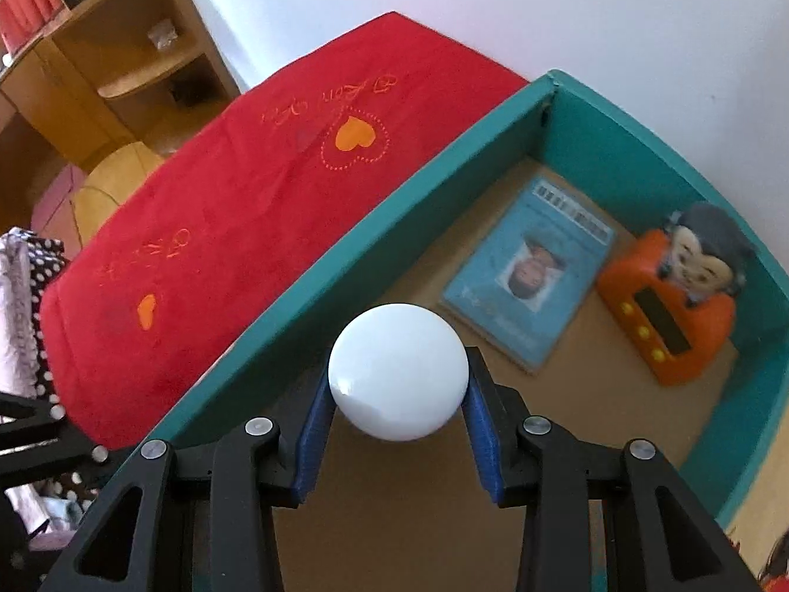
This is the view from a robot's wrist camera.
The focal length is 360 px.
**In the camera's view, should the gripper head left or right to get from the orange digital timer to the white ball?**
left

**Suppose something hits the white ball on the side next to the orange digital timer. Does the white ball move left or right in the image?**
left

